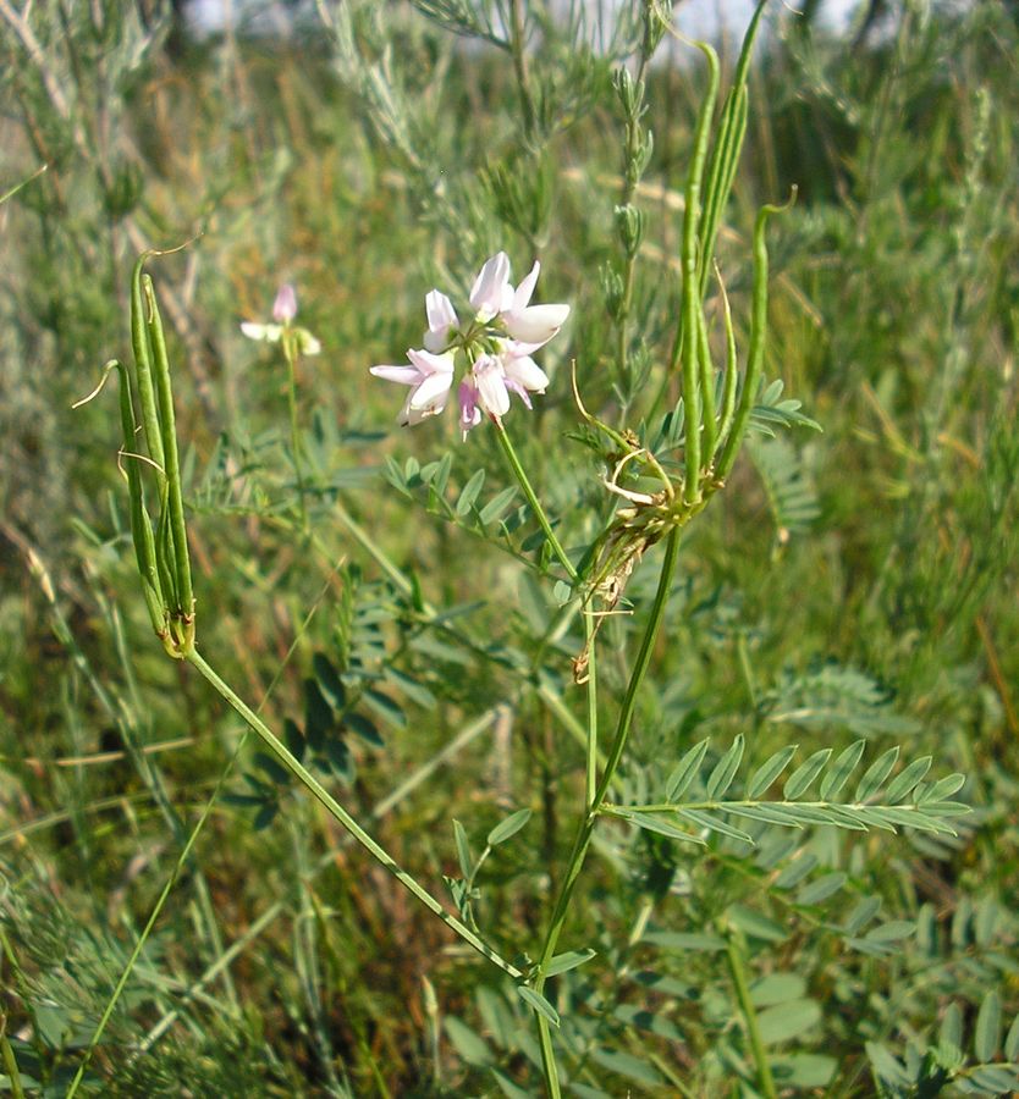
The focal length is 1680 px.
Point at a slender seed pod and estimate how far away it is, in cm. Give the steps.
Location: (692, 281)
Opposite edges: (688, 501), (703, 43)
Apparent size = sqrt((703 - 688)^2 + (501 - 43)^2) = 458 px
Actual size ≈ 5.5 cm
Distance = focal length * actual size / apparent size = 1680 * 5.5 / 458 = 20.2 cm
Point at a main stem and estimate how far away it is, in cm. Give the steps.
Location: (596, 806)
Opposite edges: (547, 1089), (675, 533)
Apparent size = sqrt((675 - 547)^2 + (1089 - 533)^2) = 571 px
Actual size ≈ 7.7 cm
Distance = focal length * actual size / apparent size = 1680 * 7.7 / 571 = 22.7 cm
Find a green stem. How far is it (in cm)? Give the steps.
Location: (347, 817)
Opposite edges: (188, 656), (511, 976)
Apparent size = sqrt((511 - 188)^2 + (976 - 656)^2) = 455 px
Actual size ≈ 6.1 cm
Distance = focal length * actual size / apparent size = 1680 * 6.1 / 455 = 22.5 cm
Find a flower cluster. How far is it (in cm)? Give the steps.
Location: (479, 349)
Opposite edges: (401, 420), (538, 271)
Apparent size = sqrt((538 - 401)^2 + (420 - 271)^2) = 202 px
Actual size ≈ 2.8 cm
Distance = focal length * actual size / apparent size = 1680 * 2.8 / 202 = 23.3 cm
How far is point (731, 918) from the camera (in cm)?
29.5
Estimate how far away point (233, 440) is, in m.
0.300
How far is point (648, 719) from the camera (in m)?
0.304
